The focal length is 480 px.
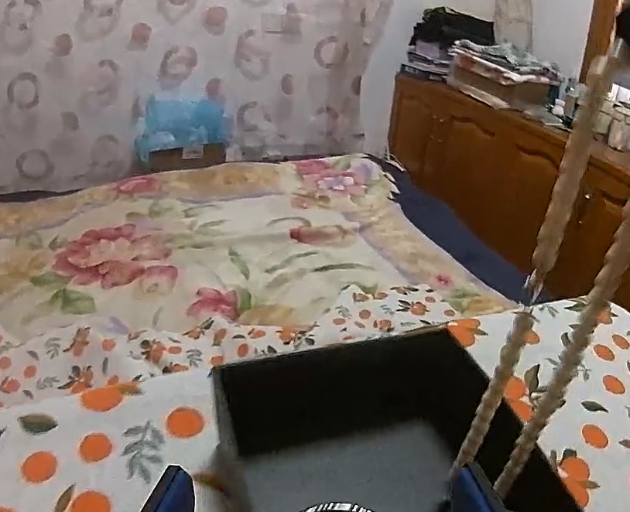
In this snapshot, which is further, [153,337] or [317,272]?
[317,272]

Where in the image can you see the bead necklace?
[554, 220]

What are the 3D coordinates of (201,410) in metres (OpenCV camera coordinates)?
(-0.065, 0.086, 0.256)

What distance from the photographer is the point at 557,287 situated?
1442 millimetres

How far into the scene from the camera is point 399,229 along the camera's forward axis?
1.161 m

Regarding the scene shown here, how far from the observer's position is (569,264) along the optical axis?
4.545 ft

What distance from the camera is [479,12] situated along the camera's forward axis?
2.043 metres

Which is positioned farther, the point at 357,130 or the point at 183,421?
the point at 357,130

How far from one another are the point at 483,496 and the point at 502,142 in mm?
1718

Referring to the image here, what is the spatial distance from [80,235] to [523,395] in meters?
1.021

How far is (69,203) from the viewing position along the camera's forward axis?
3.777 ft

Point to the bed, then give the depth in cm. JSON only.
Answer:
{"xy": [140, 259], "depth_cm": 93.9}

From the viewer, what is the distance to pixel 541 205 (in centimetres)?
147.6

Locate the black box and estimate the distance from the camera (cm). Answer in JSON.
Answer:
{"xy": [326, 398], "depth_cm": 23.6}

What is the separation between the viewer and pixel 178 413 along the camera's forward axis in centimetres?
25.2

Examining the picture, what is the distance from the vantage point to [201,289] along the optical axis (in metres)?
0.853

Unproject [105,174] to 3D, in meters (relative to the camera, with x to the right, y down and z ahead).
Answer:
(-0.875, -0.376, 1.868)

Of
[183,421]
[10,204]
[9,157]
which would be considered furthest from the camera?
[9,157]

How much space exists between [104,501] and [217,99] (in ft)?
6.283

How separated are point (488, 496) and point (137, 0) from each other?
1.988m
